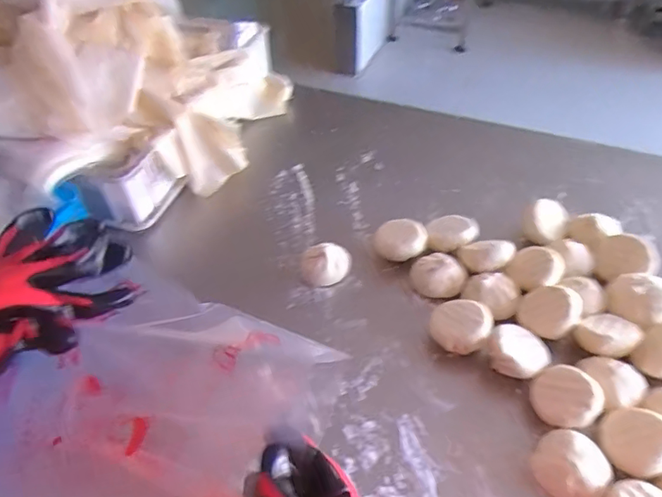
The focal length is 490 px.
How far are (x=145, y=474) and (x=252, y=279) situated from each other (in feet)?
1.399

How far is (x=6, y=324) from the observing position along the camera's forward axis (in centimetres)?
38.2

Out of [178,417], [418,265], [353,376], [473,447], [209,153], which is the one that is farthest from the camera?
[209,153]

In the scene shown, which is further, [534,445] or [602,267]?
[602,267]

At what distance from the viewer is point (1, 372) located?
15.60 inches

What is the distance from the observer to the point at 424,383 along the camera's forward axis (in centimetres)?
64.6

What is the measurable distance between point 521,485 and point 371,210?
497 mm

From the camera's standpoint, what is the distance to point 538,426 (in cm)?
61.1

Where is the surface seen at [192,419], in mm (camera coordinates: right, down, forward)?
(-104, 128, 368)

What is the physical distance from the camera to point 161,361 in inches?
14.50

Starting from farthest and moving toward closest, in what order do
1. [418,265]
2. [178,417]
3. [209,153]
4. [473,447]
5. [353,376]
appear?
[209,153], [418,265], [353,376], [473,447], [178,417]

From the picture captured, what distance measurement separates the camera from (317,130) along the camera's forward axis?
1031mm

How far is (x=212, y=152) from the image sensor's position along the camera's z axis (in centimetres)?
94.8

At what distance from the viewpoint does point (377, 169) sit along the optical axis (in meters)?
0.977

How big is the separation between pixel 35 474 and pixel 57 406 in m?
0.054

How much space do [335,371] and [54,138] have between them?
57.3 centimetres

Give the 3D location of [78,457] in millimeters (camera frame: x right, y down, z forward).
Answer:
(-200, 166, 389)

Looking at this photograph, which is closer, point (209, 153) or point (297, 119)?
point (209, 153)

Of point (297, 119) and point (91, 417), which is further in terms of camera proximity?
point (297, 119)

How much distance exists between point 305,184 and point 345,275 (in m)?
0.248

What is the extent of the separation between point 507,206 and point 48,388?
77.5cm

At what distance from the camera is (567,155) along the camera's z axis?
3.043 ft

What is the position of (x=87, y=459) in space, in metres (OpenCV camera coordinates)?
(-0.193, 0.167, 0.388)
